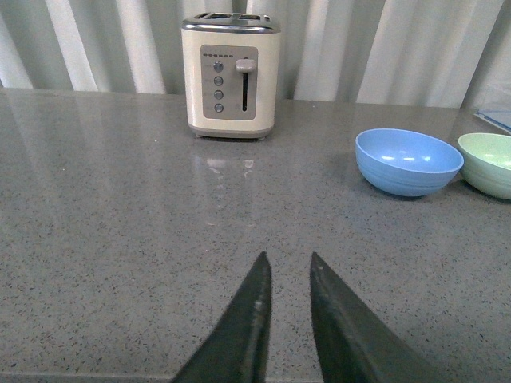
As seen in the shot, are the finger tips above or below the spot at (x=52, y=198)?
Below.
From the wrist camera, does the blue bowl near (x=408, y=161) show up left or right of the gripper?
right
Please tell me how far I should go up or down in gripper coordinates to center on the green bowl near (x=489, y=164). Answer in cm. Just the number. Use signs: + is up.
-9.3
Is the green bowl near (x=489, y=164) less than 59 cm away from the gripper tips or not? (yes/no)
Yes.
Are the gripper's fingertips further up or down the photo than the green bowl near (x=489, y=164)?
Down.
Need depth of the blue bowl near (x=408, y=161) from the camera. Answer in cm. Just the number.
46.7
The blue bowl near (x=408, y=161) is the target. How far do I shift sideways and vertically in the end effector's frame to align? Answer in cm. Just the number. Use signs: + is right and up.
[21.7, -12.0]
